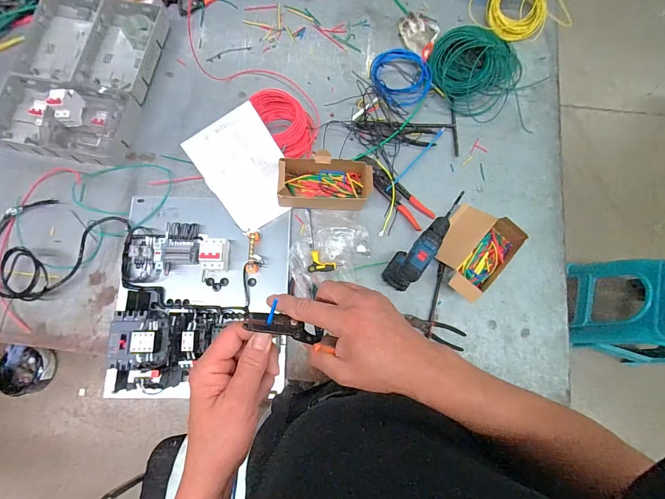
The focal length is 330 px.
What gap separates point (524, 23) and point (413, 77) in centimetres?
41.3

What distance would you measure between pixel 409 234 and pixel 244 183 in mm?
464

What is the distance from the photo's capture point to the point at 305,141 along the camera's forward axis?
943 mm

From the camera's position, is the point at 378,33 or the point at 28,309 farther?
the point at 378,33

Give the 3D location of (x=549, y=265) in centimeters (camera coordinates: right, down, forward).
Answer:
(57.3, 4.3, 88.5)

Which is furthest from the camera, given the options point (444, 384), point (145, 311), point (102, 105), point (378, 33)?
point (378, 33)

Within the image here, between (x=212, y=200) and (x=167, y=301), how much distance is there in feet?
0.92

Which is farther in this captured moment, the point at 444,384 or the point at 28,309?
the point at 28,309

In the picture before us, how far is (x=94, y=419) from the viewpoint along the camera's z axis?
1.31m

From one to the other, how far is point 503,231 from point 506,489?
0.70 metres

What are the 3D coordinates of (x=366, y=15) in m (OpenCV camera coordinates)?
(0.108, -0.743, 1.064)

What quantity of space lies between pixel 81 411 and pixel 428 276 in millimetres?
1432

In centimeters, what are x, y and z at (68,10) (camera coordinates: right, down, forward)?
(-79.3, -71.6, 100.6)

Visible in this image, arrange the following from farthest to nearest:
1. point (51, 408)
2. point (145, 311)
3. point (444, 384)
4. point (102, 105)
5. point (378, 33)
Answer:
point (51, 408), point (378, 33), point (102, 105), point (145, 311), point (444, 384)

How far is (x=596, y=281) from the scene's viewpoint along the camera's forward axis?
54.34 inches

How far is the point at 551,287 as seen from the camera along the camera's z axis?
880 mm

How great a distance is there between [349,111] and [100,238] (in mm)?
762

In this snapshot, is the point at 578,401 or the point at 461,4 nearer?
the point at 461,4

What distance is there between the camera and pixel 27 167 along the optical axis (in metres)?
0.90

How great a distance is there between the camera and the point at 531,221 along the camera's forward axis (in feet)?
2.97

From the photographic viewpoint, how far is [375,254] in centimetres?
89.3

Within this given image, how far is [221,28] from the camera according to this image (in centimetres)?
103.1

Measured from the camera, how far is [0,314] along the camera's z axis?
0.80 metres
